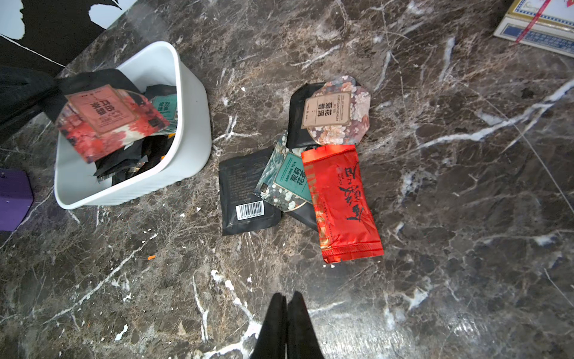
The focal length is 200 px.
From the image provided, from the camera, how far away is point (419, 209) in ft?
0.59

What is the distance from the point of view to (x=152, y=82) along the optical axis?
295 millimetres

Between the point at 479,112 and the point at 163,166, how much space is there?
0.30 m

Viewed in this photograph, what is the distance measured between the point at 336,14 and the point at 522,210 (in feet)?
0.84

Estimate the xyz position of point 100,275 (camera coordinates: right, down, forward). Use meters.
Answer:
(-0.293, 0.135, 0.320)

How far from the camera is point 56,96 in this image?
17.2cm

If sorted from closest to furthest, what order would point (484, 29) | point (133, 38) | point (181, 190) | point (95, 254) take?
point (484, 29) → point (181, 190) → point (95, 254) → point (133, 38)

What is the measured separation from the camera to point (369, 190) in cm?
19.8

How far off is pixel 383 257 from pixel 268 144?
6.55 inches

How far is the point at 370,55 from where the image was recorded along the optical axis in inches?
8.59

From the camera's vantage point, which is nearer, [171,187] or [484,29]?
[484,29]

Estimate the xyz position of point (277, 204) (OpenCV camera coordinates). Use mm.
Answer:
(-7, 21, 225)

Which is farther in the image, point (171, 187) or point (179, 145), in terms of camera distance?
point (171, 187)

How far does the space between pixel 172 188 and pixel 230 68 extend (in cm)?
18.2

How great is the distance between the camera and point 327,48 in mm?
239

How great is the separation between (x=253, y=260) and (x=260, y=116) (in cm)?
16.4

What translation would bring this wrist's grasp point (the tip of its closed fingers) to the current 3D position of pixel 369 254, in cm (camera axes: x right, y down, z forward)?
(7.7, 0.9, 8.7)

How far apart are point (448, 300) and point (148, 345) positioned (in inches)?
13.59

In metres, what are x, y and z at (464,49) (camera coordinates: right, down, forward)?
(0.168, -0.116, 0.186)

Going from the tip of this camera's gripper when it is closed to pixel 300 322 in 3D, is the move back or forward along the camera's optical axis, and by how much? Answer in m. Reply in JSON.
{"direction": "back", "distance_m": 0.025}

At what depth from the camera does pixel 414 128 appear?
0.626 feet

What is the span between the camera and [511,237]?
155 millimetres

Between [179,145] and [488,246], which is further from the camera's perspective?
[179,145]

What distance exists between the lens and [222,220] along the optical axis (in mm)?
248

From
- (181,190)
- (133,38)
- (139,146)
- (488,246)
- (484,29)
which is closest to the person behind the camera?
(488,246)

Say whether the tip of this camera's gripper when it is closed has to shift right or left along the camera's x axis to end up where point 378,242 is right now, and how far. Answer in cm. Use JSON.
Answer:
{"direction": "right", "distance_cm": 8.5}

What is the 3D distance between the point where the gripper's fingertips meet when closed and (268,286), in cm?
13.5
